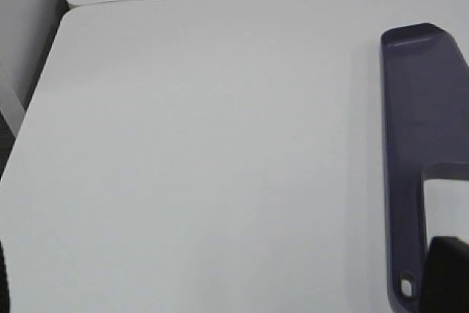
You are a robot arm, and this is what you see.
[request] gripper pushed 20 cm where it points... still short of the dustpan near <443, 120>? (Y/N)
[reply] Y
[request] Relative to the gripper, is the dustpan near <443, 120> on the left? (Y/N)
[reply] N
